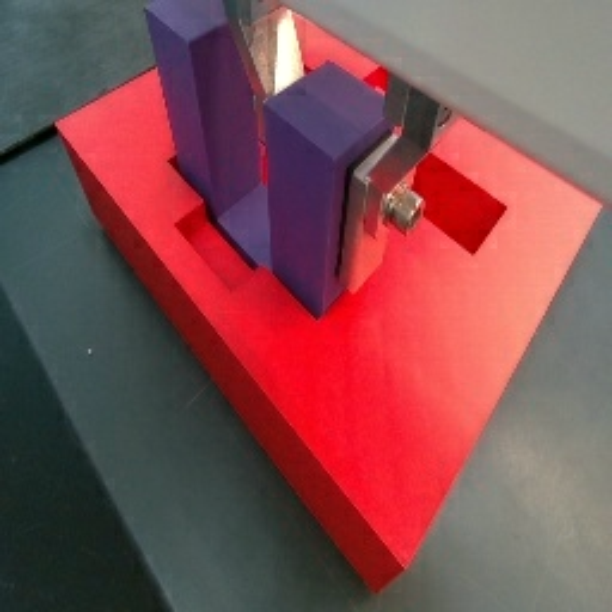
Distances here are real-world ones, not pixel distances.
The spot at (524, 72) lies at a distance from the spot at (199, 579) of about 16.2cm.
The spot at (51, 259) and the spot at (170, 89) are 12.7cm apart.
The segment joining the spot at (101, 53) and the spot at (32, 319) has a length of 18.2cm.
